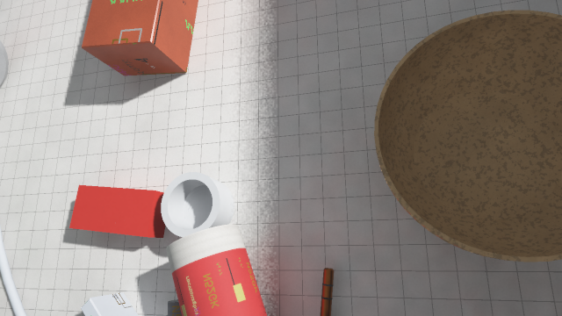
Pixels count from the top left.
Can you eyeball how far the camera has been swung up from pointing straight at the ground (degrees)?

21

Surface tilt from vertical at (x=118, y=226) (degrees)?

90

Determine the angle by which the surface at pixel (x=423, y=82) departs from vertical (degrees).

29

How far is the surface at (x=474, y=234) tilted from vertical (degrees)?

34

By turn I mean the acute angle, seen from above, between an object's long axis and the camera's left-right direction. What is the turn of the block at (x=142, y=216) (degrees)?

6

